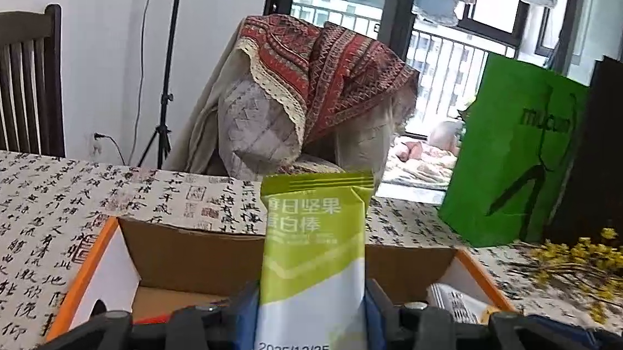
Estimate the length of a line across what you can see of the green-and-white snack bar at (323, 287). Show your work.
Physical span ≈ 3.6 cm
Opposite edges: (259, 288), (364, 287)
Span in pixels = sqrt((364 - 259)^2 + (288 - 287)^2) = 105 px
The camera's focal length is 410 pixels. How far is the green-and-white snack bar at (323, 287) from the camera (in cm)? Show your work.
Depth = focal length * physical span / span in pixels = 410 * 3.6 / 105 = 14.1 cm
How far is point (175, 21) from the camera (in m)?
1.442
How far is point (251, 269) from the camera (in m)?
0.358
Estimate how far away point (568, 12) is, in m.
1.973
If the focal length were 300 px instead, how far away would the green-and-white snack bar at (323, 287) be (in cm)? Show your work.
Depth = focal length * physical span / span in pixels = 300 * 3.6 / 105 = 10.3 cm
